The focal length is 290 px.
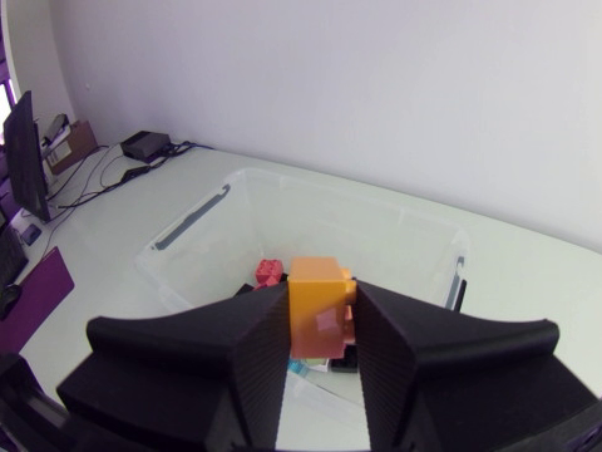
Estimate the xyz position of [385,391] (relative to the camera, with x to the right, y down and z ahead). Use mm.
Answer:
(19, 39, 56)

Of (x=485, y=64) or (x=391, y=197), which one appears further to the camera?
(x=391, y=197)

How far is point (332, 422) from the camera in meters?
0.270

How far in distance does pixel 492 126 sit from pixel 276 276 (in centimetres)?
42.4

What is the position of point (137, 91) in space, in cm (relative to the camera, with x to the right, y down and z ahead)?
(-67.0, -52.2, 91.4)

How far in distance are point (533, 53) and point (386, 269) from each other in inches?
15.51

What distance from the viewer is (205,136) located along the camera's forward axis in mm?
839

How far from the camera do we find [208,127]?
31.46 inches

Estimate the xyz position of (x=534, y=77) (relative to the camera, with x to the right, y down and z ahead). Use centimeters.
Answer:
(35.2, -22.5, 28.0)

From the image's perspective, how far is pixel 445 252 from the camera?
24.2cm

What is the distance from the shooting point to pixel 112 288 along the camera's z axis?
0.462 meters

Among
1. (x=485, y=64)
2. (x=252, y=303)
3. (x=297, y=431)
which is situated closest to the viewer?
(x=252, y=303)

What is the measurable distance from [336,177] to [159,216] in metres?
0.423

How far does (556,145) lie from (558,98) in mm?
83

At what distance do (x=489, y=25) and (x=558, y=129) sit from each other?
204 mm

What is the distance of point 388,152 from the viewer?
1.754 feet

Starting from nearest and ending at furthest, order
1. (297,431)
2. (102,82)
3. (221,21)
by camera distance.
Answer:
(297,431), (221,21), (102,82)

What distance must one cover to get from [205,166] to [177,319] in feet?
2.555

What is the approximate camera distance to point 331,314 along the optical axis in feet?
0.311

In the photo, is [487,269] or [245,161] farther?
[245,161]

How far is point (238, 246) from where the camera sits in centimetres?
38.3

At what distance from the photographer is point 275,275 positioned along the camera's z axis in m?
0.388

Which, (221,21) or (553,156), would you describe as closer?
(553,156)
